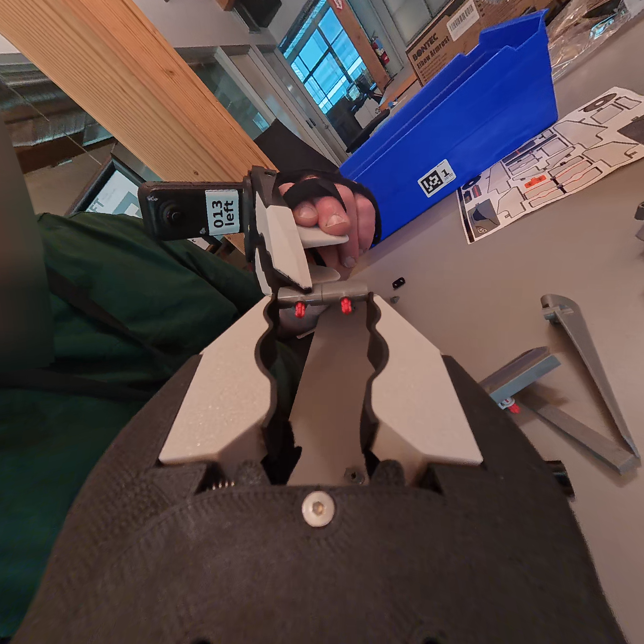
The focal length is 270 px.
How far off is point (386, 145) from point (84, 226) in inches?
19.32

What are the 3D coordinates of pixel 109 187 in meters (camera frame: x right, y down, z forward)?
(-0.530, -0.335, 0.673)

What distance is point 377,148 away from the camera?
51.2 centimetres

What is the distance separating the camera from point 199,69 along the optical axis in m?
3.282

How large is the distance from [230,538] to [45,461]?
249mm

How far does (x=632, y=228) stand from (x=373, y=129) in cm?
133.2

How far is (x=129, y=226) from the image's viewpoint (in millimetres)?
348

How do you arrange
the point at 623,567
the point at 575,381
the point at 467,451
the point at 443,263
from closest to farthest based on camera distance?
the point at 467,451
the point at 623,567
the point at 575,381
the point at 443,263

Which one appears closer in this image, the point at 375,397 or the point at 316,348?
the point at 375,397

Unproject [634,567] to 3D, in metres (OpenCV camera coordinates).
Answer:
(0.116, 0.091, 0.100)

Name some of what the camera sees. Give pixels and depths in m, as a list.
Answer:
- sticker sheet (557,157): 0.270 m
- short grey beam (345,291): 0.142 m
- blue bin (470,122): 0.312 m

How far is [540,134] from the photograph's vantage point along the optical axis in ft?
1.028

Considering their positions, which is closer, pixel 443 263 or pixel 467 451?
pixel 467 451

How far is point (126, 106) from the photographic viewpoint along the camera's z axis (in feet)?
1.835

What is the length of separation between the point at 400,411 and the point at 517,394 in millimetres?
132

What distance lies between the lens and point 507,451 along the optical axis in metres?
0.063

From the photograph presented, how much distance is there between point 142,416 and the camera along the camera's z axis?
0.070 m

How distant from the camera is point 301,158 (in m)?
1.248
